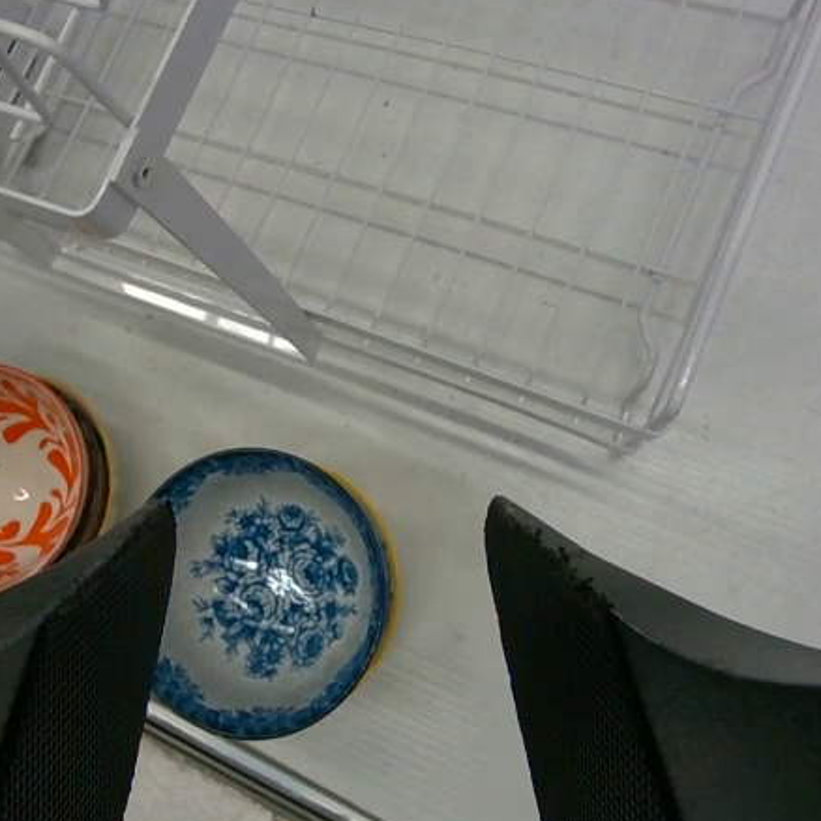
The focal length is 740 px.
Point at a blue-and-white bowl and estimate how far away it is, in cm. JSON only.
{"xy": [282, 583], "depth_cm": 35.2}
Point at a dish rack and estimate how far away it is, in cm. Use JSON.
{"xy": [448, 177], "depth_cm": 41.3}
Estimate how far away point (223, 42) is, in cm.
46.3
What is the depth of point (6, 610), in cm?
9.1
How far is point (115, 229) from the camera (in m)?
0.18
